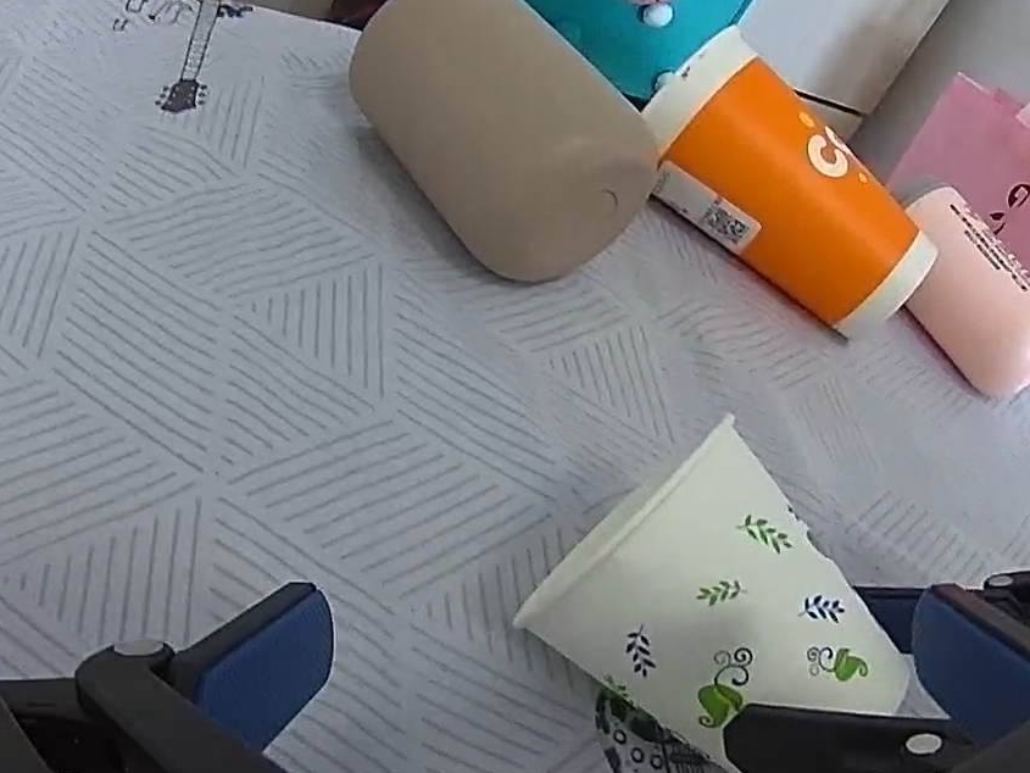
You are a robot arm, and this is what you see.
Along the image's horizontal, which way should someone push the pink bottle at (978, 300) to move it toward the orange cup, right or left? Left.
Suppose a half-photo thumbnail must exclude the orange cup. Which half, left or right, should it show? Left.
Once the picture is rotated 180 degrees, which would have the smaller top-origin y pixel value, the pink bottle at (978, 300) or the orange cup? The pink bottle.
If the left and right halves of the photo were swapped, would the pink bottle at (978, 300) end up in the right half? No.
